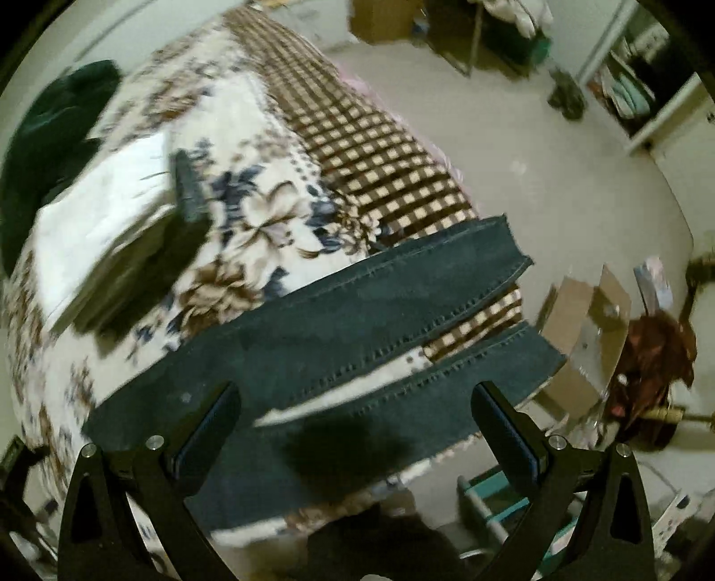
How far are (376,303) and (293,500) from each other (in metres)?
0.274

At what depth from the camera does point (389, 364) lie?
1.026 feet

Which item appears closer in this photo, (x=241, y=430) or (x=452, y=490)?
(x=241, y=430)

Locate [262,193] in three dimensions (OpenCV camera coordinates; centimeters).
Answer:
(-12.8, -15.2, 34.1)

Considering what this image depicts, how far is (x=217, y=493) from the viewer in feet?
0.903

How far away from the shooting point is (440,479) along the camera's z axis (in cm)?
72.5

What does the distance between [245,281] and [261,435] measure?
194 mm

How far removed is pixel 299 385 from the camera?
30.9 cm

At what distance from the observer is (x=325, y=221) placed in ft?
1.096

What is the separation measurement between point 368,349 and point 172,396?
0.280 meters

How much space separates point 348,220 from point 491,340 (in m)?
0.236

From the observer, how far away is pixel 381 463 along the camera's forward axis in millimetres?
293

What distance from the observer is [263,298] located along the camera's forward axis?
1.061ft

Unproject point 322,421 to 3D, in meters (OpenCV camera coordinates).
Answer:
(-0.039, 0.137, 0.304)

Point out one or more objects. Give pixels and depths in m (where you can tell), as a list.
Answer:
- dark garment (48, 133)
- jeans (349, 313): 0.320 m
- checked cover (370, 148): 0.348 m

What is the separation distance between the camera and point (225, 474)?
0.929ft

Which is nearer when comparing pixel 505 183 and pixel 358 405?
pixel 358 405
